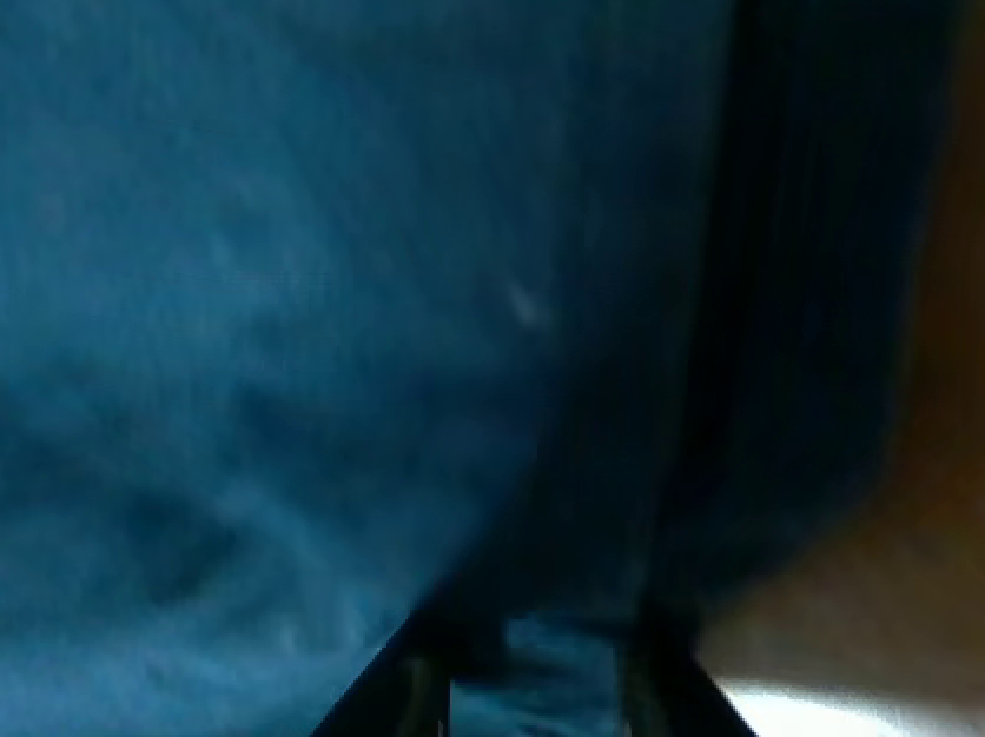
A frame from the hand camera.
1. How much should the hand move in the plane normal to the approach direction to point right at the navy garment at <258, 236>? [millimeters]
31 mm to the left and 51 mm up
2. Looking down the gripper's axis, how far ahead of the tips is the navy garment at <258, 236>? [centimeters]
1.6 cm
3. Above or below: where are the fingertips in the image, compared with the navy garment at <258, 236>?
below
